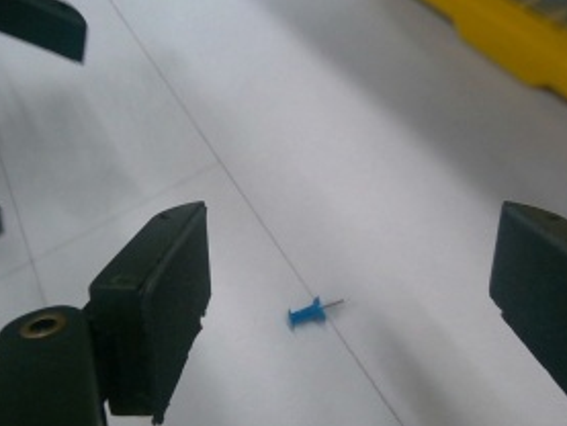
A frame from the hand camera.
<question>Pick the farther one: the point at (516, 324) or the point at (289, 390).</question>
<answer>the point at (289, 390)</answer>
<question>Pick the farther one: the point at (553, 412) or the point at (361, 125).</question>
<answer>the point at (361, 125)</answer>
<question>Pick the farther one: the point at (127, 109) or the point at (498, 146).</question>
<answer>the point at (127, 109)</answer>
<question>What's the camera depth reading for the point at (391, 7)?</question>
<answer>264mm</answer>
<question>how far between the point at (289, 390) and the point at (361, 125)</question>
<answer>126mm</answer>
